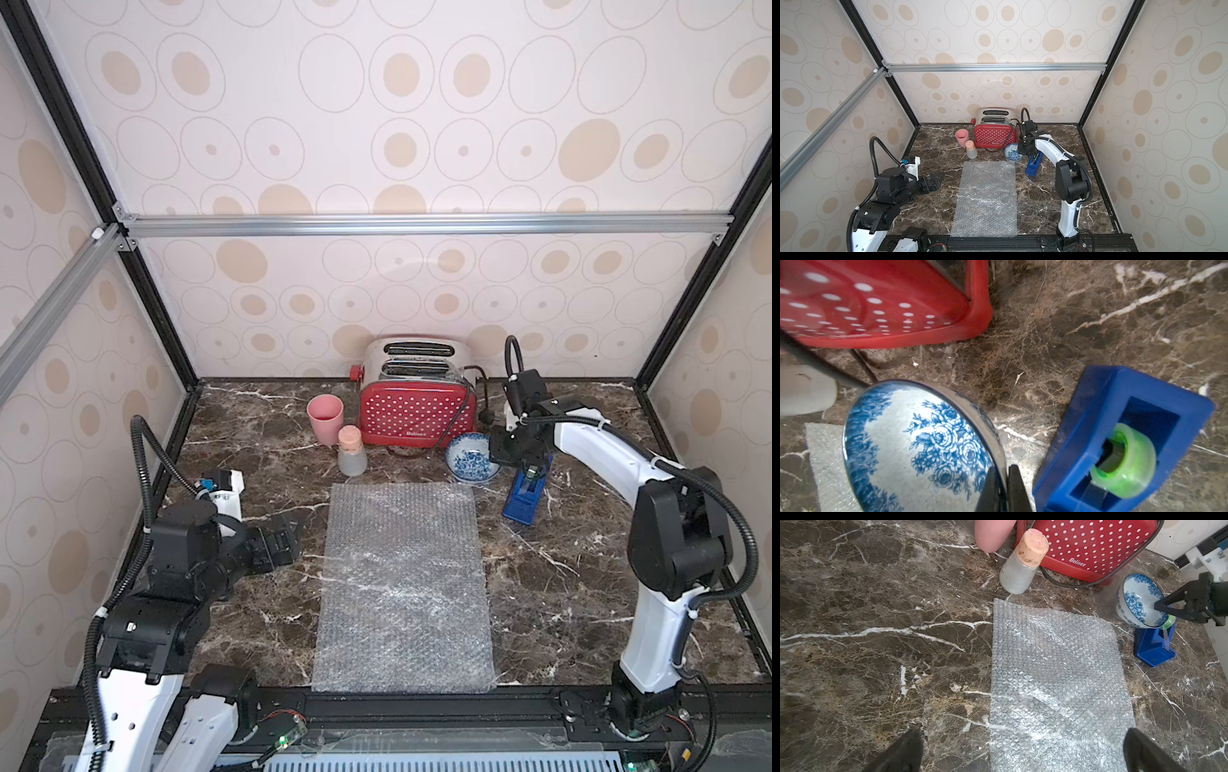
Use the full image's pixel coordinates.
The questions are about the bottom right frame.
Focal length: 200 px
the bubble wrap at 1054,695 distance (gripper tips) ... 28 centimetres
